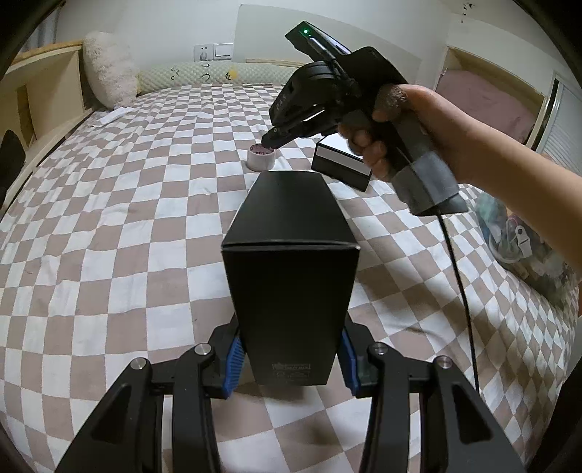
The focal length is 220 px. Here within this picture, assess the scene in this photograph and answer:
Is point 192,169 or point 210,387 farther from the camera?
point 192,169

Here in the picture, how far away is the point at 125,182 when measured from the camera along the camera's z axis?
0.810ft

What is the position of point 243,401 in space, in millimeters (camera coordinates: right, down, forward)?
(-30, 103, 125)

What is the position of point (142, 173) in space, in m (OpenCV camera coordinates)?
(-0.217, -0.113, 0.265)

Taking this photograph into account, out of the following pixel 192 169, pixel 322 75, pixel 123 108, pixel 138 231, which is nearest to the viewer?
pixel 322 75

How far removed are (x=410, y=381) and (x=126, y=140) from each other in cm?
52.1

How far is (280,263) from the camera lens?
6.9 cm

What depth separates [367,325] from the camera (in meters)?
0.180

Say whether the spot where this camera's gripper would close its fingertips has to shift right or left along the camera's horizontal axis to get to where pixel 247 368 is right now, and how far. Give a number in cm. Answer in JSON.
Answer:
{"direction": "left", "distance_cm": 2.9}

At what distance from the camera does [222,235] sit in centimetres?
22.7

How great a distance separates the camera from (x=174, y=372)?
0.221ft

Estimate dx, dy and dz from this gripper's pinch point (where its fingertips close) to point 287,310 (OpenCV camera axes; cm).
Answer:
(0.0, -1.2, -5.1)

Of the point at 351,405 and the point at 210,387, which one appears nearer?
the point at 210,387

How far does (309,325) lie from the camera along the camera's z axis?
0.084m

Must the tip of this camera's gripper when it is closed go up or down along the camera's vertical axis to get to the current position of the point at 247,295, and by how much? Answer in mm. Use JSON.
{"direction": "up", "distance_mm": 18}

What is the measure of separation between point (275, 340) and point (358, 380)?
3.9 cm

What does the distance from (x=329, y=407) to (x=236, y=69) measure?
1030mm

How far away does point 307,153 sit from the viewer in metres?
0.371

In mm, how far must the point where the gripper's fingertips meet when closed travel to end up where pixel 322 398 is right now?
77

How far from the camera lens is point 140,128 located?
358 mm

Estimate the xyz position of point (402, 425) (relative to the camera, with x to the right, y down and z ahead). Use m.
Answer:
(0.031, 0.048, 0.040)

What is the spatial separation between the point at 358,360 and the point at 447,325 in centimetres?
18.4

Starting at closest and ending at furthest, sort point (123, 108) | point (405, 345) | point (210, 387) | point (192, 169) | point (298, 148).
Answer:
point (210, 387), point (405, 345), point (192, 169), point (298, 148), point (123, 108)

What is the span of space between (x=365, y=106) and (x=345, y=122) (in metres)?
0.025

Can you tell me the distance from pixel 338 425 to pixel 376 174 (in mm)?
191

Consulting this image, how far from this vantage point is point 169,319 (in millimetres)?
153

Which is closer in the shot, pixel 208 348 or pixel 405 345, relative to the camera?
pixel 208 348
